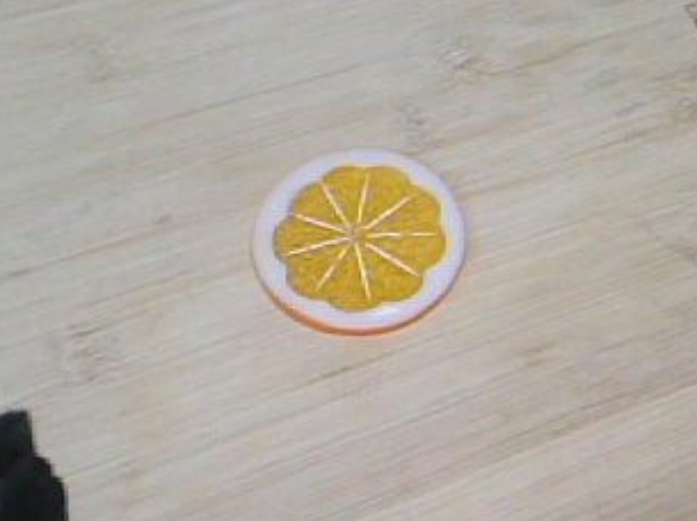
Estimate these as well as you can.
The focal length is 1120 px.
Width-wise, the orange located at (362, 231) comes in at 2.2 inches.
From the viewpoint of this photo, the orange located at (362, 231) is 12.0 inches away.
